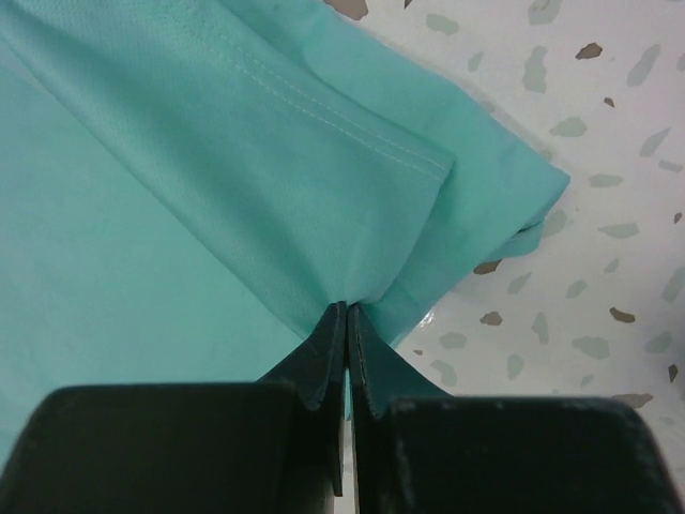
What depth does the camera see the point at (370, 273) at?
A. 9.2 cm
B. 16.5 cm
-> B. 16.5 cm
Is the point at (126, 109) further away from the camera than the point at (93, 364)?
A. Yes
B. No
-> B. No
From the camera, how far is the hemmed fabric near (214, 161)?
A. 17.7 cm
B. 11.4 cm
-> A. 17.7 cm
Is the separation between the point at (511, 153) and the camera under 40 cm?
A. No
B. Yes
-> B. Yes
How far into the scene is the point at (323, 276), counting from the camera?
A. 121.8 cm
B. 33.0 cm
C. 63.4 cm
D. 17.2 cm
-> D. 17.2 cm
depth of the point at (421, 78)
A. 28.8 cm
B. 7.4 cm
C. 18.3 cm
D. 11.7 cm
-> C. 18.3 cm
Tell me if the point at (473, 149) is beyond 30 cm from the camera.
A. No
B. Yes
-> A. No
